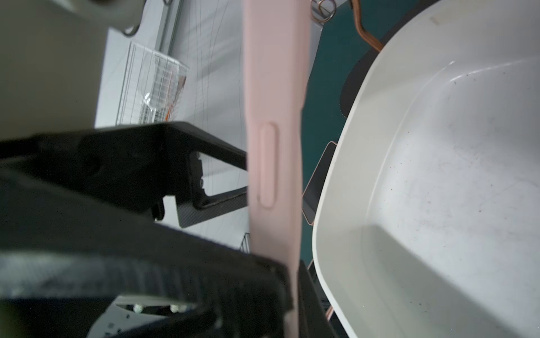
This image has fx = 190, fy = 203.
Depth to the point at (154, 33), please. In cm, please. Use a full sentence. From the lens, the point at (154, 33) is about 47.4 centimetres away.
Length of the straight line joining the point at (373, 135) and the point at (339, 298)? In cm, please. Use a full sentence. The vector from the point at (373, 135) to the point at (339, 298) has a length of 16.3 centimetres.
Can you tell me whether the point at (229, 326) or the point at (143, 88) is closer to the camera? Use a full sentence. Looking at the point at (229, 326) and the point at (143, 88), the camera sits closer to the point at (229, 326).
what is distance of the point at (383, 241) to the camera
In cm, please. Use a full sentence. Along the camera's viewing axis, the point at (383, 241) is 22.9 centimetres out.
What's the camera's distance to the point at (339, 298)? In cm, please. Use a full sentence. The z-distance from the camera to the point at (339, 298) is 18.1 centimetres.
How much distance separates the camera from the point at (373, 135)? In cm, please. Use a full sentence. The camera is separated from the point at (373, 135) by 21.7 centimetres.
Report the depth value at the point at (359, 173). In cm, please. Tell me briefly. The depth of the point at (359, 173) is 22.6 centimetres.
